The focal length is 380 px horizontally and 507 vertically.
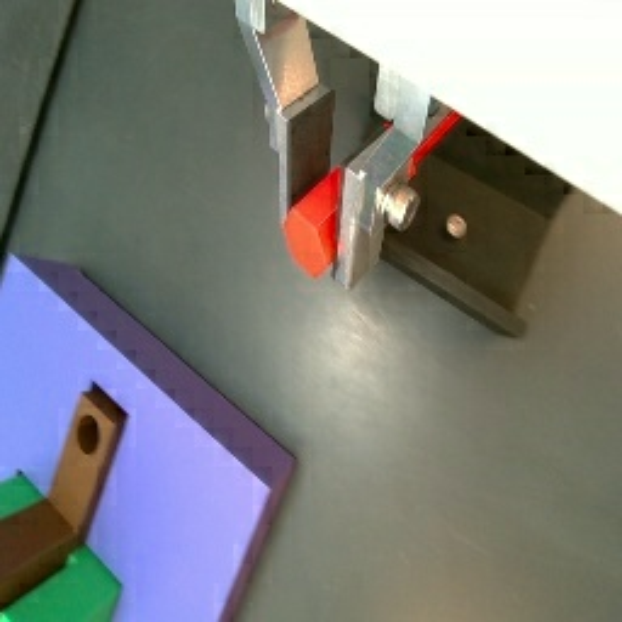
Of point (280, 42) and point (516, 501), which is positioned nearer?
point (280, 42)

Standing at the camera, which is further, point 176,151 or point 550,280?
point 176,151

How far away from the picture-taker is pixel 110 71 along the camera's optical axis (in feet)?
1.043

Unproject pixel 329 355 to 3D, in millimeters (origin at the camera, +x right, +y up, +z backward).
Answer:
(18, -22, -262)

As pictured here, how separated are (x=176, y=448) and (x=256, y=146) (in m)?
0.167

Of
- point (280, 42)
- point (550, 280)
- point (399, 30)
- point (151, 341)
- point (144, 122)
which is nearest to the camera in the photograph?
point (399, 30)

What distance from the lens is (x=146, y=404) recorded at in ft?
0.784

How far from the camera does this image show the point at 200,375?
289 millimetres

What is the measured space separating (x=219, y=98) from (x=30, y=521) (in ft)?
0.814

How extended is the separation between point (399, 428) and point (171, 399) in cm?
14.6

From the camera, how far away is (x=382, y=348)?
0.826 feet

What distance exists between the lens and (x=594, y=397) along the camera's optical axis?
0.713 ft

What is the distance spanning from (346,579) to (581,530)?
5.64 inches

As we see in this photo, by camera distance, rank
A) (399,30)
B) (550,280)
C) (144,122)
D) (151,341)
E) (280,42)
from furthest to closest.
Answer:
(144,122) > (151,341) > (550,280) > (280,42) > (399,30)

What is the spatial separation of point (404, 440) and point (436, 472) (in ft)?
0.079

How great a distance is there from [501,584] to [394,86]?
231 mm

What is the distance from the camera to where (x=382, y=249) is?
0.677 ft

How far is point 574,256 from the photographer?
22.1 cm

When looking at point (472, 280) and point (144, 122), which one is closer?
point (472, 280)

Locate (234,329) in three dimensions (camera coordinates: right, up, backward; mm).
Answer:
(-51, -9, -282)

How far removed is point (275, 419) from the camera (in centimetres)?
27.2

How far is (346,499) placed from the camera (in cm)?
25.7

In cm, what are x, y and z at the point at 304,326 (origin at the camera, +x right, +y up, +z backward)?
(0.1, -0.7, -26.7)
